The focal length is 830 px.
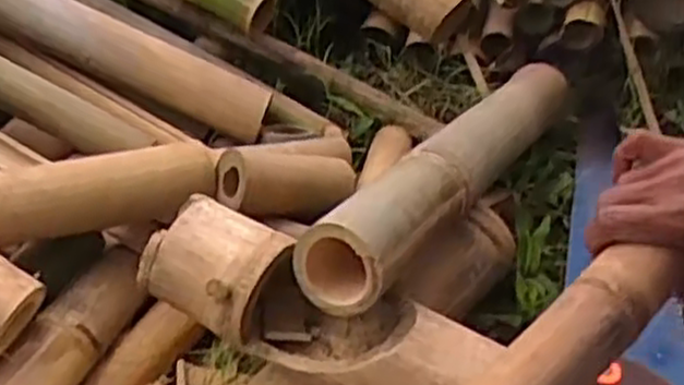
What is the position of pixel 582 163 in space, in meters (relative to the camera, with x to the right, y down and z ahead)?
(0.266, -0.033, 0.930)

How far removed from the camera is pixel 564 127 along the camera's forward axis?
96.9 cm

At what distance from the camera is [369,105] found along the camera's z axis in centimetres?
92.9

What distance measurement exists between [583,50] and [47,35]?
1.989 feet

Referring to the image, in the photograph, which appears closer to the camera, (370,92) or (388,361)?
(388,361)

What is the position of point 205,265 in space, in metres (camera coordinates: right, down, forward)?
(-0.101, 0.054, 0.619)

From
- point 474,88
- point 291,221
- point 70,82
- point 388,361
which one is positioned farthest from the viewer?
point 474,88

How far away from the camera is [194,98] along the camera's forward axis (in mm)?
858

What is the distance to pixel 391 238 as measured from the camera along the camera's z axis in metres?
0.586

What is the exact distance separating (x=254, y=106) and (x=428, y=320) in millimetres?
358

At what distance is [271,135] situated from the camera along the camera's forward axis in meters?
0.871

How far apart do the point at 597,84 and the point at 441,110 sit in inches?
8.37

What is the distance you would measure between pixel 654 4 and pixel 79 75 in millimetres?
632

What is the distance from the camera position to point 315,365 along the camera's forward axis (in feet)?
1.990

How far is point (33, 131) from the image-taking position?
0.799m

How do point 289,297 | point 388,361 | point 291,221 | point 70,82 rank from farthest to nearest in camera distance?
1. point 70,82
2. point 291,221
3. point 289,297
4. point 388,361

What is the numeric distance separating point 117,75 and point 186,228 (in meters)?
0.295

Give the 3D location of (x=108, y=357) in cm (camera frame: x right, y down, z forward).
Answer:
(-20.1, 14.1, 72.0)

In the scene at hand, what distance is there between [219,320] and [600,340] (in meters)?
0.274

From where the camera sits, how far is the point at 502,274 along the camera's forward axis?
2.542ft

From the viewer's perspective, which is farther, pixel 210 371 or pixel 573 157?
pixel 573 157

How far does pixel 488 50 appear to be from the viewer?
3.292ft

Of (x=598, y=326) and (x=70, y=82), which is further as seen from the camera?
(x=70, y=82)
